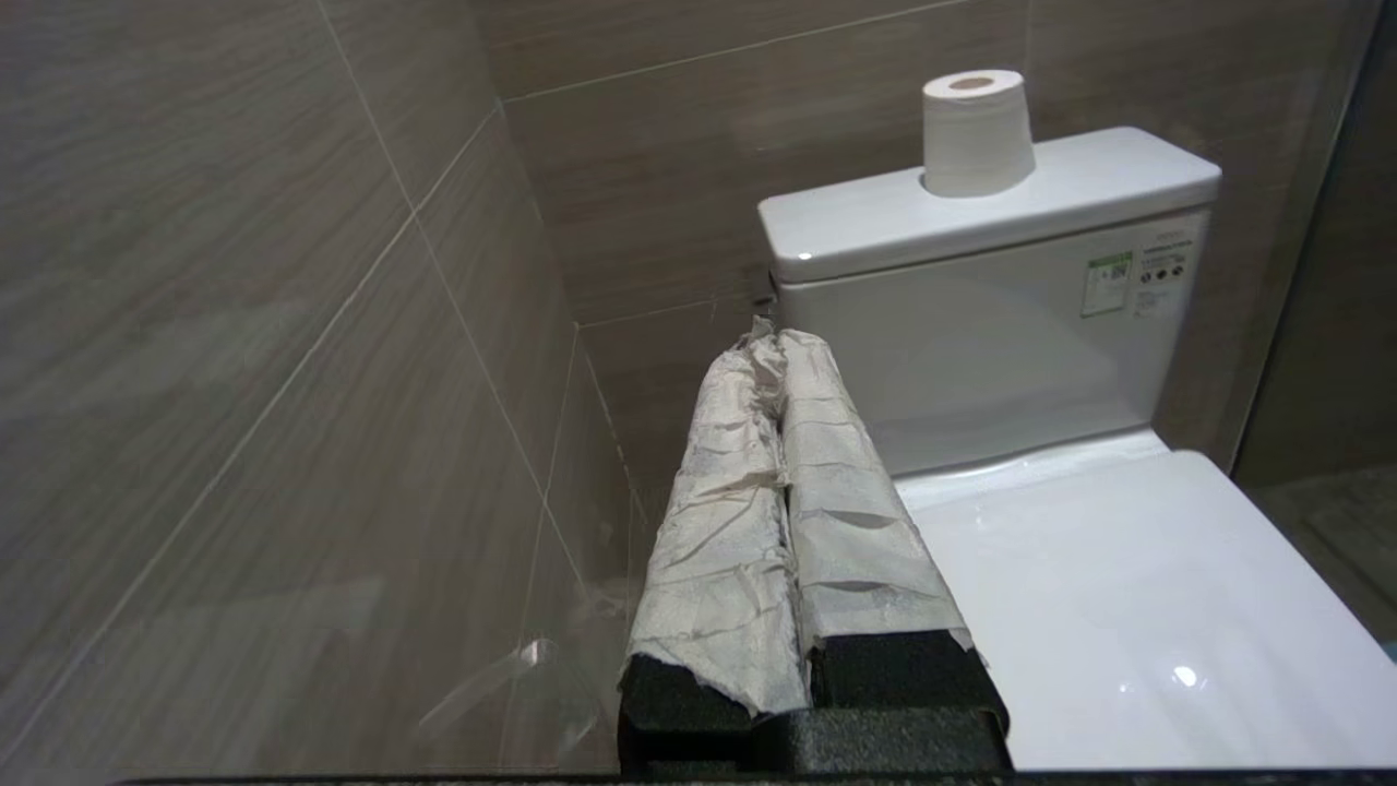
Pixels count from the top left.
Input: i need the depth for the paper roll
Output: 68.3 cm.
Input: i need the depth for the tank
Output: 71.6 cm.
Input: How wide is the paper roll where the fingers would close on it?
Output: 10.3 cm.
